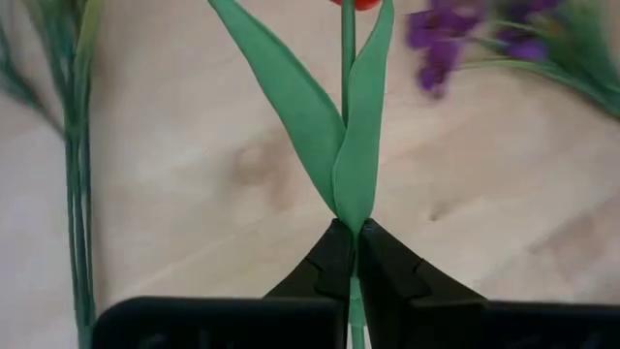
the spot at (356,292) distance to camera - 3.6 in
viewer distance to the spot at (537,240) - 8.7 in
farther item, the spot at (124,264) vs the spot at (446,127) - the spot at (446,127)
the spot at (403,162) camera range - 8.0 in
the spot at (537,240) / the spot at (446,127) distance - 4.1 in
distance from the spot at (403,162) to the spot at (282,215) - 3.4 in
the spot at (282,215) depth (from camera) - 7.1 in
